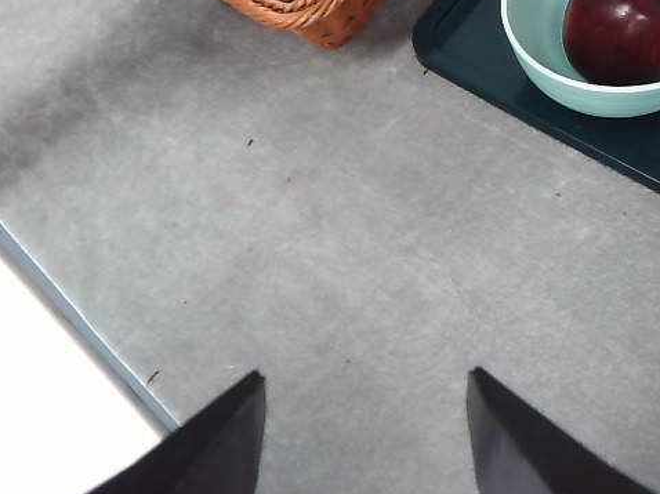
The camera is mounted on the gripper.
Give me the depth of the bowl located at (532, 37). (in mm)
336 millimeters
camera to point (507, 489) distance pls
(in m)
0.095 meters
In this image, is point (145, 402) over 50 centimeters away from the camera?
no
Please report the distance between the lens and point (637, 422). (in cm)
27.5 centimeters
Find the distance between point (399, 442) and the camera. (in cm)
30.6 centimeters
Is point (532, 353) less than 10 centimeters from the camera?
no
